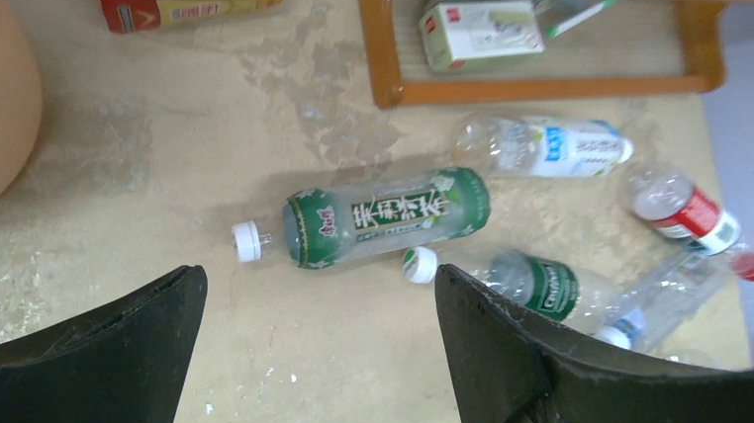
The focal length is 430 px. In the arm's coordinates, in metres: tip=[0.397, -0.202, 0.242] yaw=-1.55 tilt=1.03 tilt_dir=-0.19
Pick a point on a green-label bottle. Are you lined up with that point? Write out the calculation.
Green-label bottle: pixel (341, 223)
Going straight down, the gripper lands at: (238, 268)
Error right in the image: about 0.067 m
Error up in the image: about 0.034 m
Image right, in the arm's axes = (cos(yaw), sin(yaw)) = (cos(-1.55), sin(-1.55)) = (0.021, -1.000)
Image up, in the arm's axes = (-sin(yaw), cos(yaw)) = (1.000, 0.021)
Move = error right * image right + error up * image up = 0.067 * (0.021, -1.000) + 0.034 * (1.000, 0.021) = (0.035, -0.066) m
Goal = tip + move = (0.397, -0.202) + (0.035, -0.066) = (0.432, -0.268) m
Length of the move = sqrt(0.035^2 + (-0.066)^2) = 0.075 m
Lined up (within 0.02 m)? 0.075 >= 0.02, so no
